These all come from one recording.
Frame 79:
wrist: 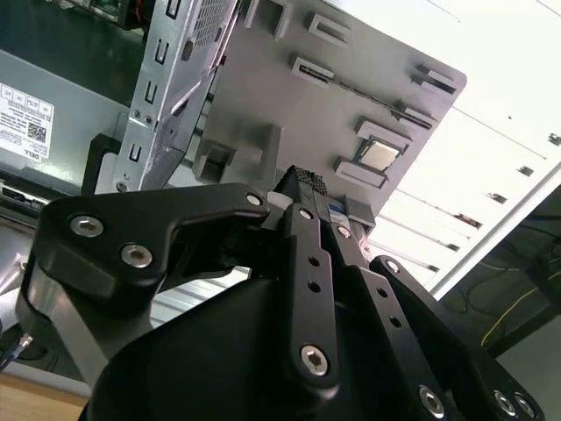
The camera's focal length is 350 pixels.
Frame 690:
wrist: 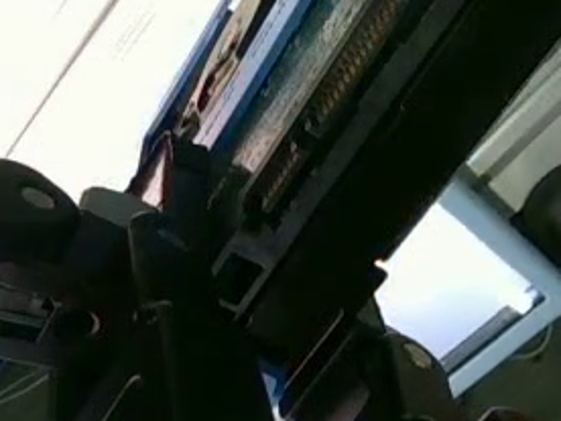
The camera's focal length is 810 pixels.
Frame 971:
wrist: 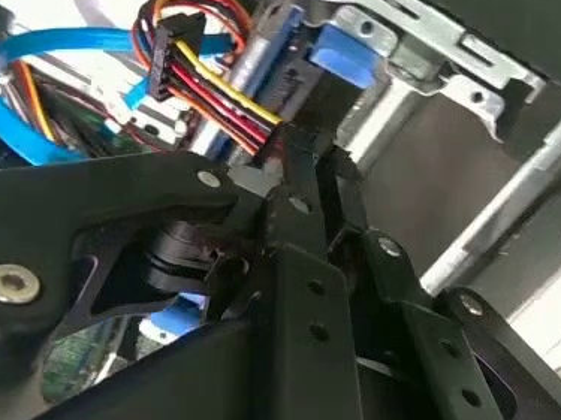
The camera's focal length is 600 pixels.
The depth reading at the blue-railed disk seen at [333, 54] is 151mm.
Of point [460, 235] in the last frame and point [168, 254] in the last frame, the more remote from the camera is point [460, 235] in the last frame.
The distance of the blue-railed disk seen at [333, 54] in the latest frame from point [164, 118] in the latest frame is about 194mm.
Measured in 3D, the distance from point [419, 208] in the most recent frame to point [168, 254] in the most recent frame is 164mm.
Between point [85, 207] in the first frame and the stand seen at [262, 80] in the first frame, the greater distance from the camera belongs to the stand seen at [262, 80] in the first frame.
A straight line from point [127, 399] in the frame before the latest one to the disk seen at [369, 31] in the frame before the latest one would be 64mm long.
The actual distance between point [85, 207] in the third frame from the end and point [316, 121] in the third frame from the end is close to 300mm.
